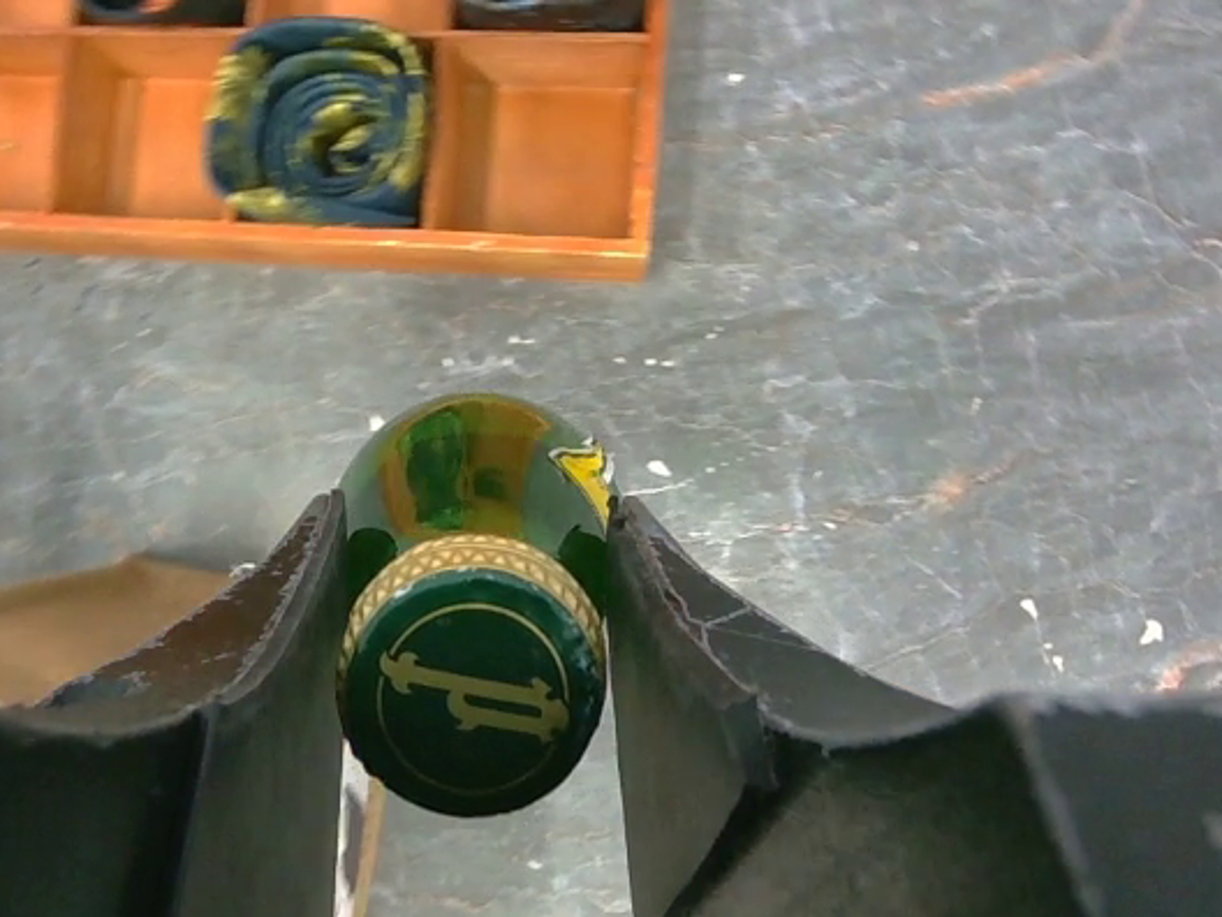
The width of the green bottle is 30mm.
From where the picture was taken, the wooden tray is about 438mm away.
